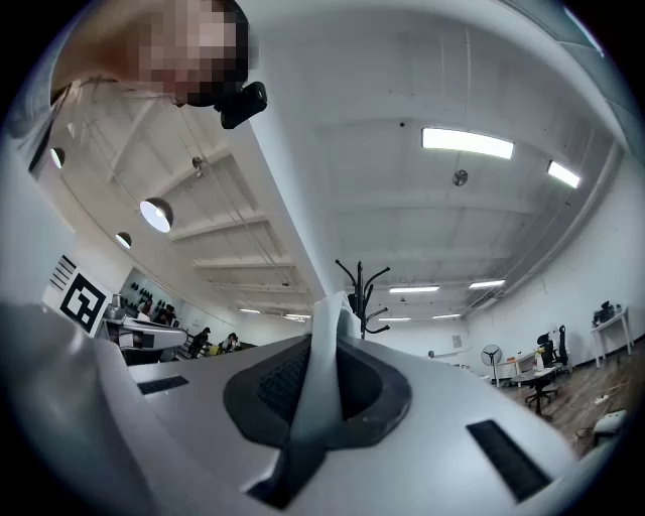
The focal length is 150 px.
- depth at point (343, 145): 194.5 cm.
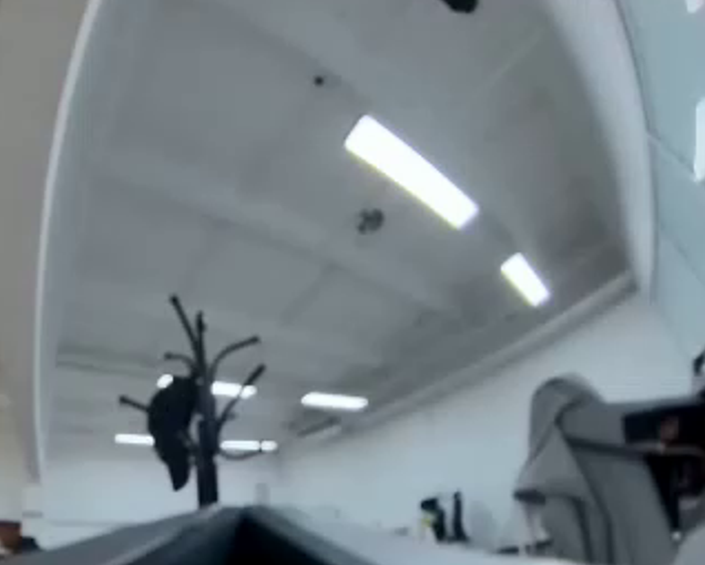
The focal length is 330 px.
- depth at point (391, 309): 487.1 cm.
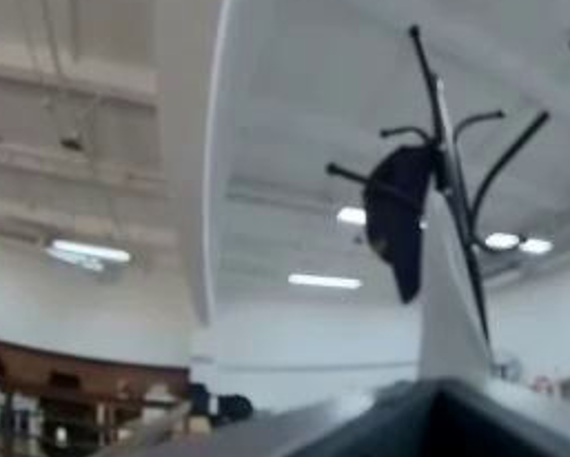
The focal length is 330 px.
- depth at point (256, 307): 622.7 cm.
